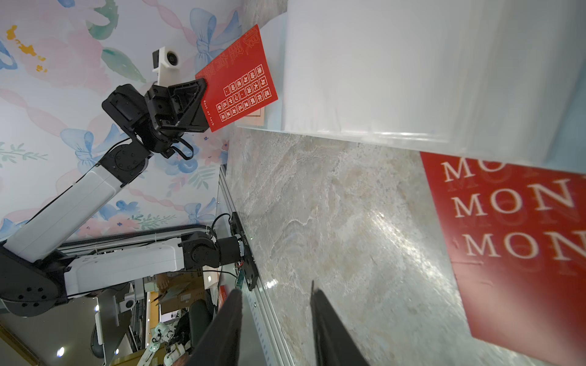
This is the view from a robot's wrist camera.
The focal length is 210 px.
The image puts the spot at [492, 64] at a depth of 115 millimetres.
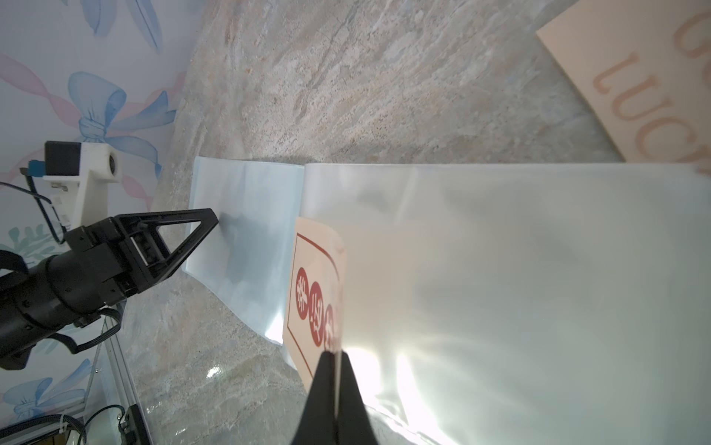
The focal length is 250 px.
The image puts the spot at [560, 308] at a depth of 122 millimetres.
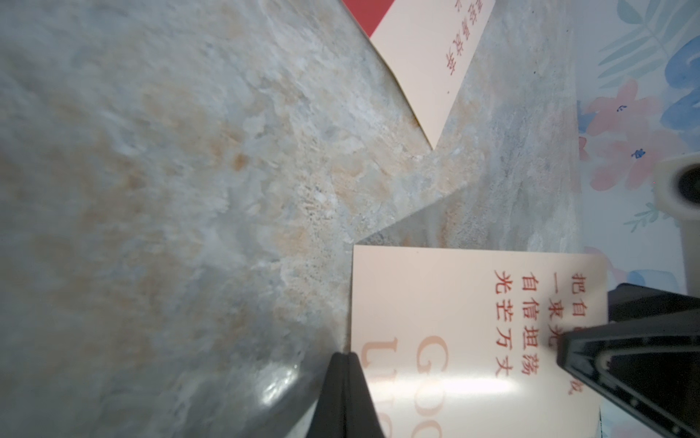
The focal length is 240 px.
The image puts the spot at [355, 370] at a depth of 82 millimetres.
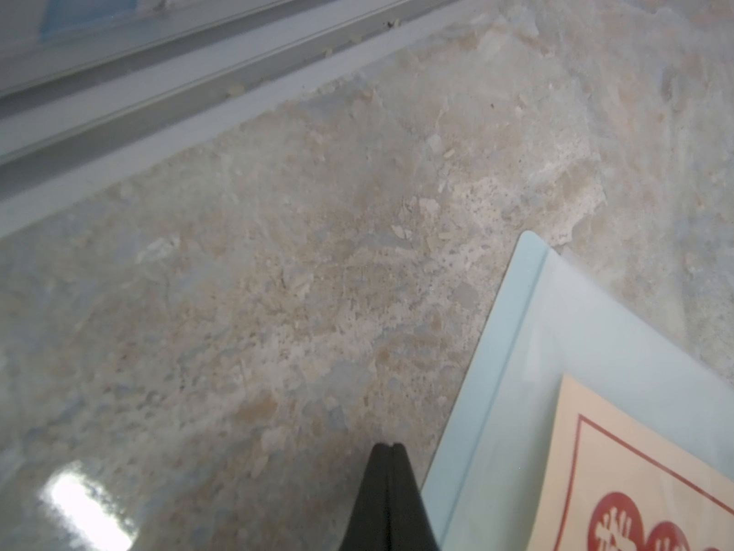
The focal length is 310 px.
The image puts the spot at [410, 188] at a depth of 115 millimetres.
